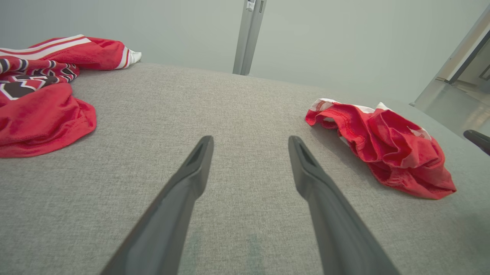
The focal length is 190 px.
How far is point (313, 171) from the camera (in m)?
0.078
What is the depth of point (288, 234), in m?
0.162
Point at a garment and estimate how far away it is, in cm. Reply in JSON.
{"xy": [390, 142], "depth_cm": 20.1}
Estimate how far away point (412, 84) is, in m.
0.922
